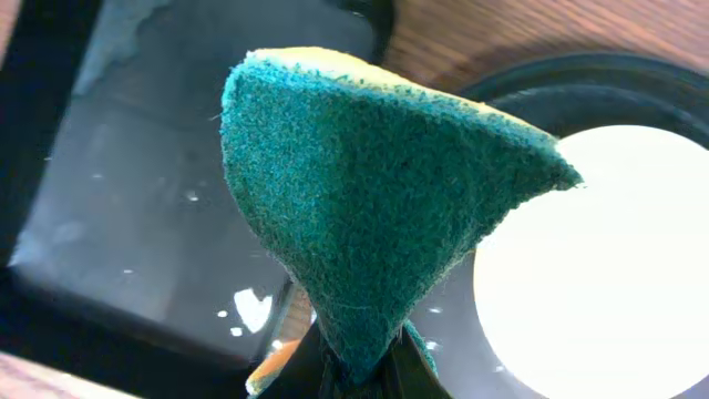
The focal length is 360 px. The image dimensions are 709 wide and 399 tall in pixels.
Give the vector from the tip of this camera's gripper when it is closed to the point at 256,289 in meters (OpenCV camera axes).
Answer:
(-0.068, 0.027, 0.149)

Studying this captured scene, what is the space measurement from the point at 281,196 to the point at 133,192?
21.4cm

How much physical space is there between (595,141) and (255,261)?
24.2cm

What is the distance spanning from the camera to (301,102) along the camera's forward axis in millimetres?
64

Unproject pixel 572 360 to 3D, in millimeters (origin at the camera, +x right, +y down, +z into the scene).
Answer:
(151, 113, 250)

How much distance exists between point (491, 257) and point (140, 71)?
0.856 feet

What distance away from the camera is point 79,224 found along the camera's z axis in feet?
0.773

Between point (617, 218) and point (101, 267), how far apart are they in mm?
351

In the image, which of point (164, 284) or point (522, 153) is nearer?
point (522, 153)

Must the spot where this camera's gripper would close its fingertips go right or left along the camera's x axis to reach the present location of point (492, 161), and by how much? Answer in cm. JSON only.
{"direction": "right", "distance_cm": 2.6}

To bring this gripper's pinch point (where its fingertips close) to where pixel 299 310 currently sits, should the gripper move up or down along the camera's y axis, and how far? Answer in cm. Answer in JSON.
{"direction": "down", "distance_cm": 4.2}

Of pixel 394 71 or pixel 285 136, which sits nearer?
pixel 285 136

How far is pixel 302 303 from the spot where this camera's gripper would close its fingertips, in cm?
15.8

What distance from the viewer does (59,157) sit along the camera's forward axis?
23.1 centimetres

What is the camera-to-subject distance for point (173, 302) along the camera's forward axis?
24.3 centimetres

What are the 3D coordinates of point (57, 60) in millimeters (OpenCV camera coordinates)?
(-180, -84, 213)

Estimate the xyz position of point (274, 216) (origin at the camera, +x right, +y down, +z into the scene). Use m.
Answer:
(-0.016, 0.003, 0.070)

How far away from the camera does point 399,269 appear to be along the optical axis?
68mm

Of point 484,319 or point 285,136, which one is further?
point 484,319

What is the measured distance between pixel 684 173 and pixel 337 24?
0.254m

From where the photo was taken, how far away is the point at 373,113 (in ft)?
0.205

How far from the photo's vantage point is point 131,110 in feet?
0.759

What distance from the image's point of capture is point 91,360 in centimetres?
21.9

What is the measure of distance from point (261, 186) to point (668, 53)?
31.2cm

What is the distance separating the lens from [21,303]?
0.234m
